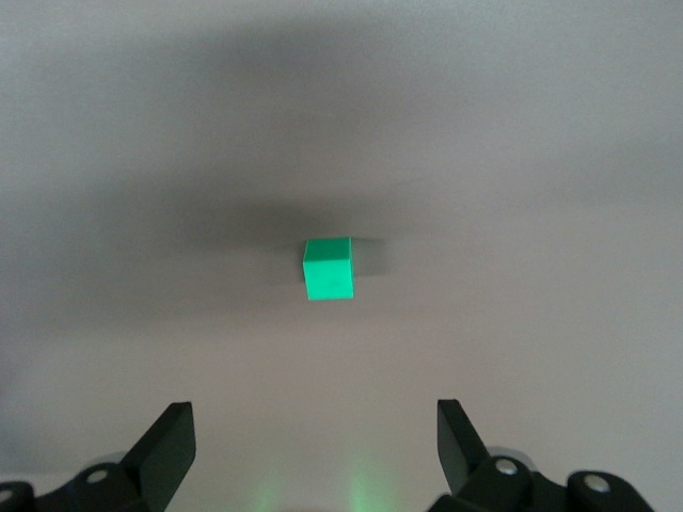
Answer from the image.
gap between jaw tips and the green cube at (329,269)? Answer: The green cube at (329,269) is 6.1 inches away.
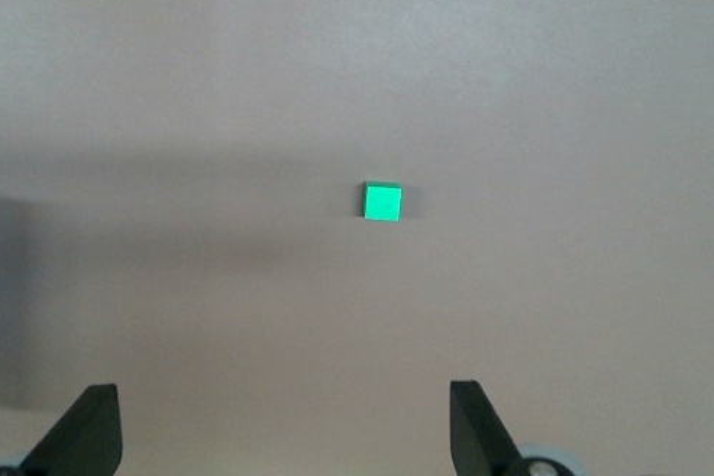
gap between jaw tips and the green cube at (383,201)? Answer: The green cube at (383,201) is 17.1 inches away.
